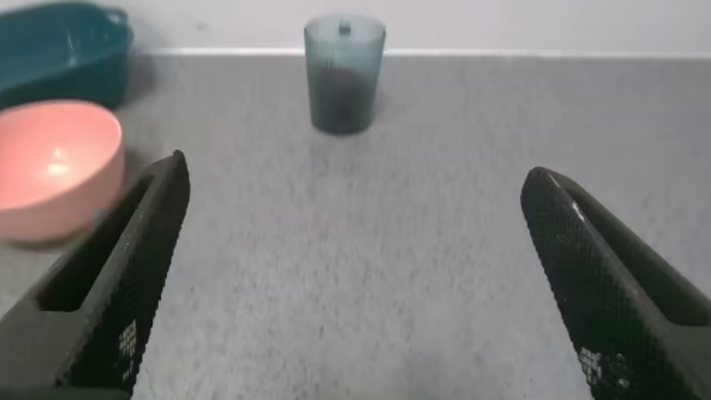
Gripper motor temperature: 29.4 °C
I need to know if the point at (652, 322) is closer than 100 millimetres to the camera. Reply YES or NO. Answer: YES
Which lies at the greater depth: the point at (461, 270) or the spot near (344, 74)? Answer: The spot near (344, 74)
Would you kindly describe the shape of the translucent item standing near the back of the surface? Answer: It is a tapered cylinder, slightly wider at the top than at the bottom.
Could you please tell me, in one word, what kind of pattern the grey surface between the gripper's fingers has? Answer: Speckled
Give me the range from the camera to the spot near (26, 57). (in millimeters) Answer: 560 millimetres
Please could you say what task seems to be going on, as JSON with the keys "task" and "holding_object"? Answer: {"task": "the open gripper may be about to pick up or move something on the tabletop", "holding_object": false}
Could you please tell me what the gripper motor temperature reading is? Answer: The gripper motor temperature is 29.4 °C.
